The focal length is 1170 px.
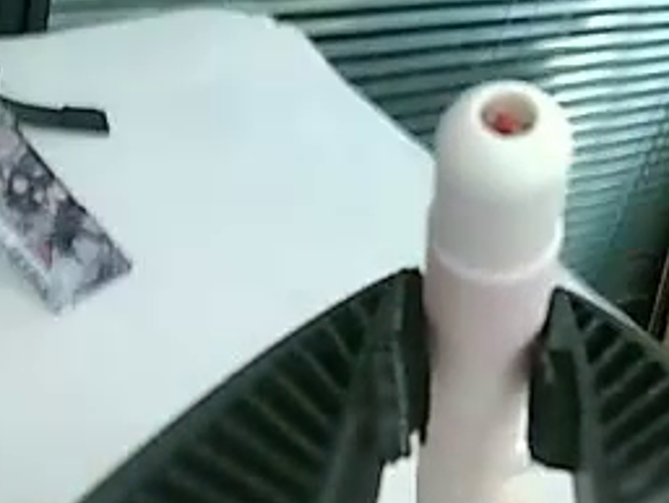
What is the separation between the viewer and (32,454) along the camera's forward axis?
0.503 m

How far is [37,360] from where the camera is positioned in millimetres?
545

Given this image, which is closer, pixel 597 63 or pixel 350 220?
pixel 350 220

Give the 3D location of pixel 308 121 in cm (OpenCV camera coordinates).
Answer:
(-1.7, -8.1, 74.3)

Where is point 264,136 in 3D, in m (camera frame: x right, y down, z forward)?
(-0.042, -0.069, 0.720)

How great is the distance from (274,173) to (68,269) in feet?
0.488

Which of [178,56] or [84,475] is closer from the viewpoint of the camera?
[84,475]

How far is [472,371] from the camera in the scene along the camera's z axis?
0.447 feet

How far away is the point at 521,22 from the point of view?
3.387ft

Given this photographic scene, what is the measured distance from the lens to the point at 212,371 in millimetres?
556

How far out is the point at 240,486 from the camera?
0.100m

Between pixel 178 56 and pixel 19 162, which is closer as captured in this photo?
pixel 19 162

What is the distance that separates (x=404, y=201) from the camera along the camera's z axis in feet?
2.267

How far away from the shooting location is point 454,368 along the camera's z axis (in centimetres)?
13.7

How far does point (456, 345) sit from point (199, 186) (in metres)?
0.543

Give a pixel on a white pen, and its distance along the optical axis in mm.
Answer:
(477,254), 124 mm

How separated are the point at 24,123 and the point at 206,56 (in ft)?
0.471

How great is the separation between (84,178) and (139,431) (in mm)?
184
